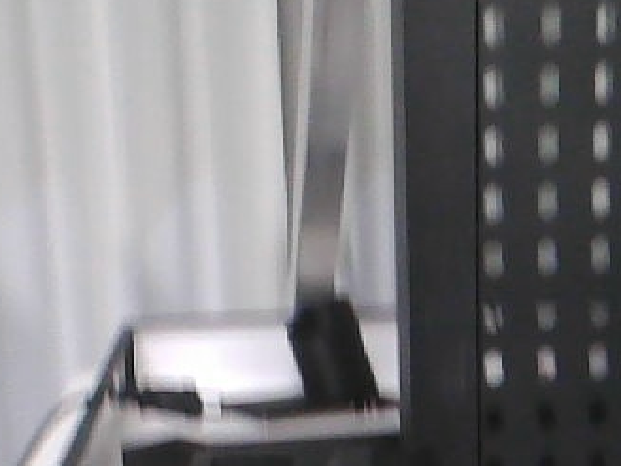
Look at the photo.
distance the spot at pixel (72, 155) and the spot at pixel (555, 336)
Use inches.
31.1 in
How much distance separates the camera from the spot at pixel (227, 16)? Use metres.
0.953 m
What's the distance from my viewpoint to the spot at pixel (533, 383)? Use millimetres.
274 mm
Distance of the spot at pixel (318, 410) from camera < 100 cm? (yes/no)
yes
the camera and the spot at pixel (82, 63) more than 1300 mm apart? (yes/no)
no
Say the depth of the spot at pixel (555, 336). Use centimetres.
27.3 cm
